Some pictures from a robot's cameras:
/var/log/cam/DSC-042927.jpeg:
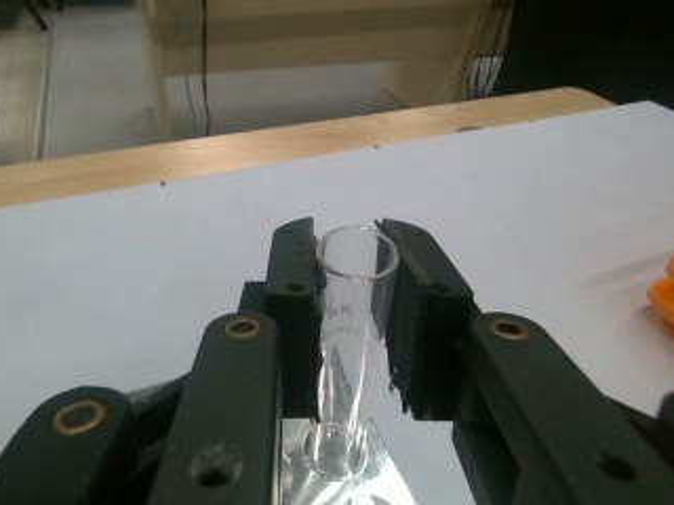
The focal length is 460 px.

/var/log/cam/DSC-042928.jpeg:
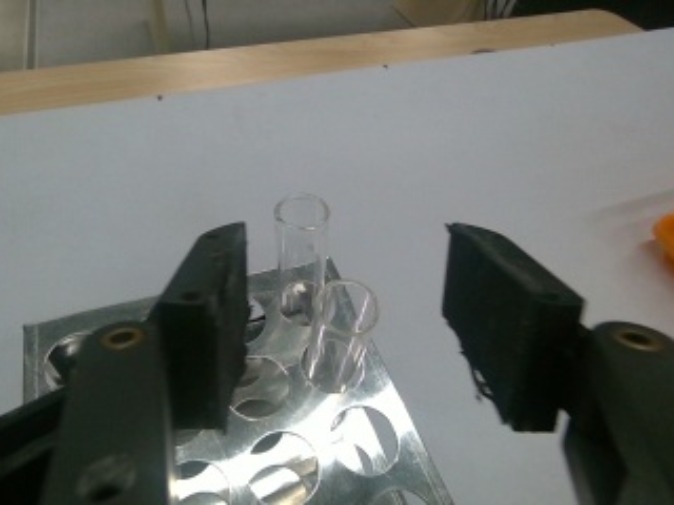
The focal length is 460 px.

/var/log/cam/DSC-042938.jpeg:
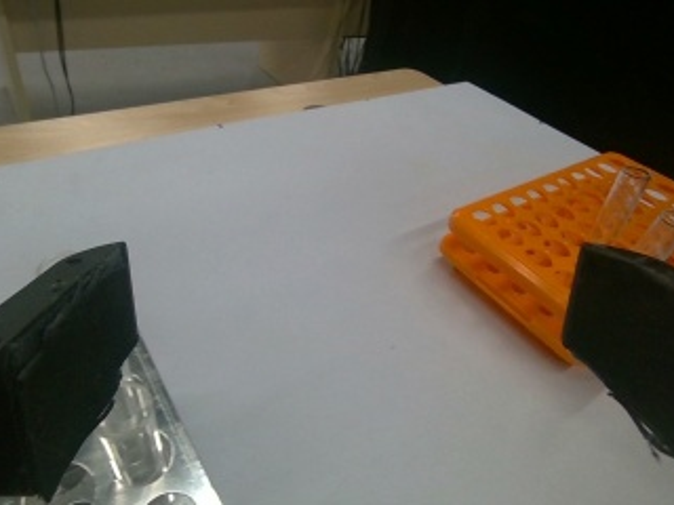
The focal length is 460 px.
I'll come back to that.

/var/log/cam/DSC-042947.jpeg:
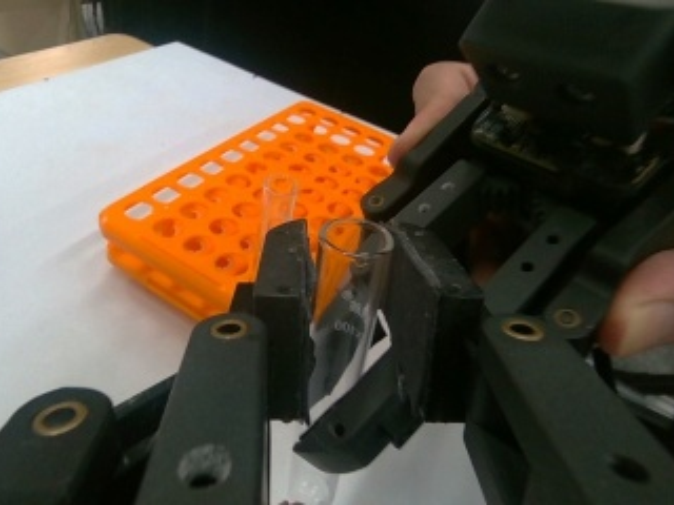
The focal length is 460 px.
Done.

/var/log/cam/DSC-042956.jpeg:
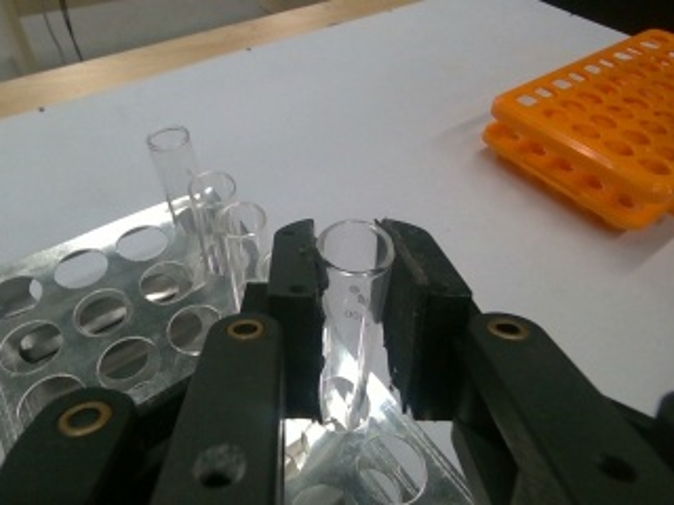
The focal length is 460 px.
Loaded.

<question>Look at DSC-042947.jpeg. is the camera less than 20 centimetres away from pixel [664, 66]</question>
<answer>yes</answer>
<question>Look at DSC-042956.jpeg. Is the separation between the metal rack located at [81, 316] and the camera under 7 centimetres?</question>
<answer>no</answer>
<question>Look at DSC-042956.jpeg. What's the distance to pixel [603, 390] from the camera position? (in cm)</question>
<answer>I'd say 23.8 centimetres.</answer>
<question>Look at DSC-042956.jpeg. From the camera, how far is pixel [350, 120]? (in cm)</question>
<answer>Depth: 38.0 centimetres.</answer>
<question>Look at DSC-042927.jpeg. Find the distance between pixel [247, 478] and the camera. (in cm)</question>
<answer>4.7 centimetres from the camera.</answer>
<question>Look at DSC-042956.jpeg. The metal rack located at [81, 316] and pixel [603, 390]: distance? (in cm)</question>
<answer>Best guess: 24.1 centimetres.</answer>
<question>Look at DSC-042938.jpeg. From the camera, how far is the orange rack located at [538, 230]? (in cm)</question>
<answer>33.0 centimetres or so.</answer>
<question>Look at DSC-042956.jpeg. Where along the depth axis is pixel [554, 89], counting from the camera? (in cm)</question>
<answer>Looks like 34.6 centimetres.</answer>
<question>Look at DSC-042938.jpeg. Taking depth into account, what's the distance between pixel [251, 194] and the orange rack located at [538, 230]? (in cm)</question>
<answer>21.7 centimetres</answer>
